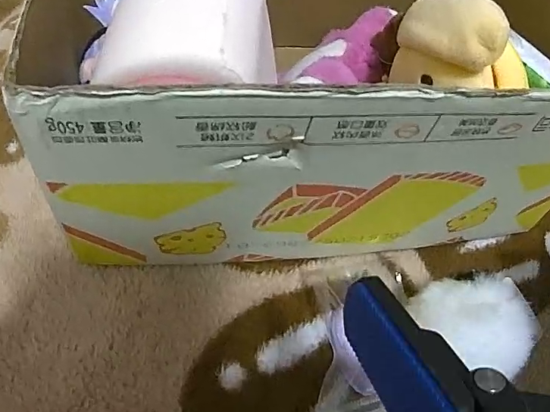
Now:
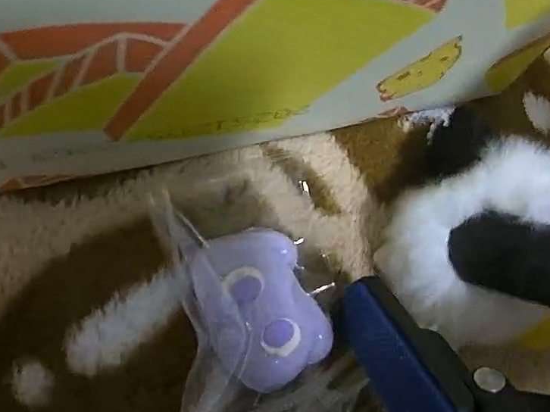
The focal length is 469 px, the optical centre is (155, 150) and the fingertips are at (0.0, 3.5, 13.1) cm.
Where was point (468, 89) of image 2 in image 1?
[503, 227]
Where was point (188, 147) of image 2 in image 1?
[341, 249]
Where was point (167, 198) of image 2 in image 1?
[324, 278]
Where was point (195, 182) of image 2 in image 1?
[339, 271]
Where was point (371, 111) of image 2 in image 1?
[442, 238]
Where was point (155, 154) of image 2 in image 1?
[322, 251]
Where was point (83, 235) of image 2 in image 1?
[273, 293]
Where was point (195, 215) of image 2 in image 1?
[337, 289]
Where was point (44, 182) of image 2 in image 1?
[256, 259]
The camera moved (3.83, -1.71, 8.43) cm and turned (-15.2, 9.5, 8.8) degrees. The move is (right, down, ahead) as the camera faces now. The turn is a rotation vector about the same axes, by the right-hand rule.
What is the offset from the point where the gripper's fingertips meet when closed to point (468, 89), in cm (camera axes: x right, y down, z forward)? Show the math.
Match in image 1: (503, 227)
Lens distortion: too large to triangulate
Estimated depth ≈ 11.7 cm
Right of the camera ≈ 9.4 cm
Down from the camera ≈ -1.8 cm
From the fingertips = (right, down, depth) − fingertips = (9.4, -1.8, 11.7) − (0.0, 3.5, 13.1) = (9.4, -5.3, -1.4) cm
Between the fingers? no
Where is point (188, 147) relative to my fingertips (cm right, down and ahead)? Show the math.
Match in image 1: (341, 249)
Lens distortion: too large to triangulate
Estimated depth ≈ 11.3 cm
Right of the camera = (x − centre x) × depth ÷ focal length = (188 − 155) × 11.3 ÷ 469 = 0.8 cm
Down from the camera = (y − centre y) × depth ÷ focal length = (147 − 150) × 11.3 ÷ 469 = -0.1 cm
From the fingertips = (right, down, depth) − fingertips = (0.8, -0.1, 11.3) − (0.0, 3.5, 13.1) = (0.8, -3.6, -1.8) cm
Between the fingers? no
